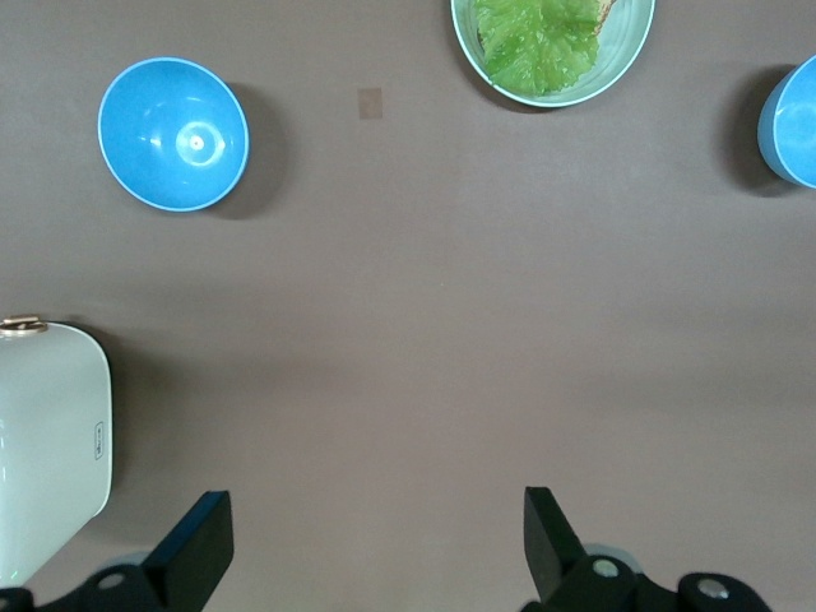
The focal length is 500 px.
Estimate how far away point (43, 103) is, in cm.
48.9
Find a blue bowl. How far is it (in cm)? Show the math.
Pixel: (174, 133)
Edges: (174, 58), (174, 211)
Size in the image = 211 - 58 = 153 px
Real size ≈ 13.5 cm
Depth = focal length × real size / size in the image = 500 × 13.5 / 153 = 44.1 cm
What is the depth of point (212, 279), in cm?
53.2
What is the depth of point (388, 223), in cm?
52.9
